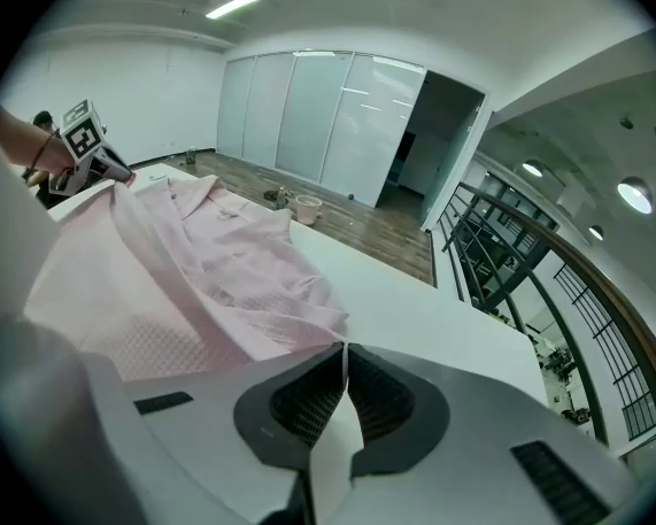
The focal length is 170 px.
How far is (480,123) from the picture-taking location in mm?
1408

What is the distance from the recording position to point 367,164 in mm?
2573

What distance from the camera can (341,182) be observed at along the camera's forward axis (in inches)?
115.34

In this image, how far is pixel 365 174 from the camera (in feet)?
8.74

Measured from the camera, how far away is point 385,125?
2.12 m

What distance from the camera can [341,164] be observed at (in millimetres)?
2758

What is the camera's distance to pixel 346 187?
295.6 cm

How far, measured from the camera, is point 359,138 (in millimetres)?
2382
